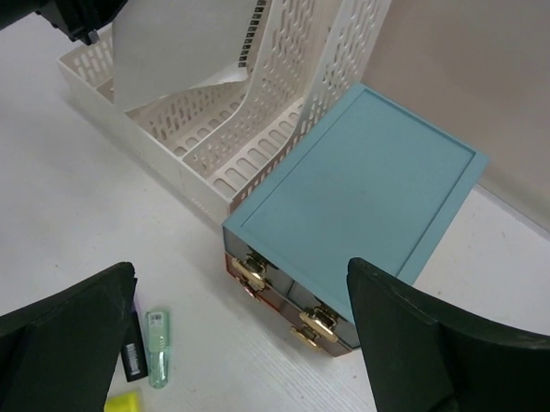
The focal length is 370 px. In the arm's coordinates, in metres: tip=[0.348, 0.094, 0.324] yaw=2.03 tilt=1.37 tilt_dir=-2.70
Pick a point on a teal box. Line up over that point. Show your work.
Teal box: at (373, 187)
Where the gripper would land: (234, 365)
Gap right in the image: about 0.129 m
Gap up in the image: about 0.139 m
Image right, in the arm's axes = (cos(yaw), sin(yaw)) = (cos(2.03), sin(2.03)) = (-0.443, 0.896)
Image up, in the arm's axes = (-sin(yaw), cos(yaw)) = (-0.896, -0.443)
Move = gap right * image right + gap up * image up = 0.129 * (-0.443, 0.896) + 0.139 * (-0.896, -0.443) = (-0.182, 0.054) m
New position = tip + move = (0.348, 0.094) + (-0.182, 0.054) = (0.166, 0.148) m
Distance to move = sqrt((-0.182)^2 + 0.054^2) = 0.190 m
Lined up before the move (within 0.02 m)? 0.190 >= 0.02, so no
